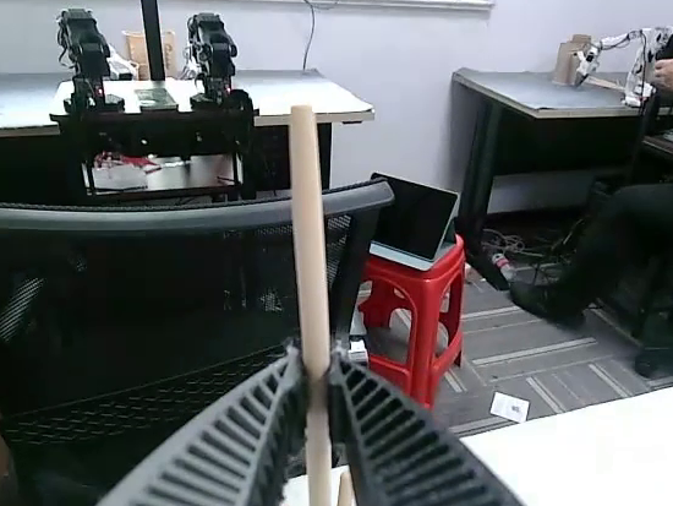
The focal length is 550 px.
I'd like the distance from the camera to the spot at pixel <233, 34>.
175.7 cm.
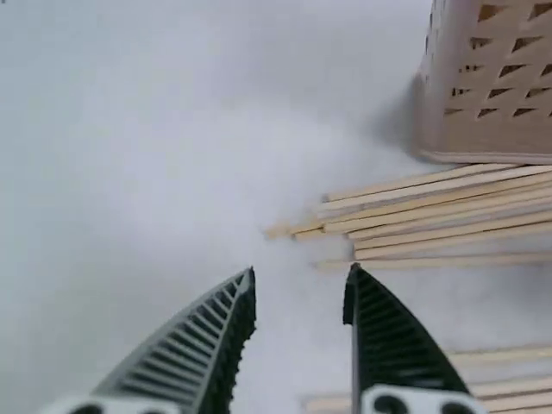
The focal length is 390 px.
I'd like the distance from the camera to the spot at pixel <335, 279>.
23.2 cm.
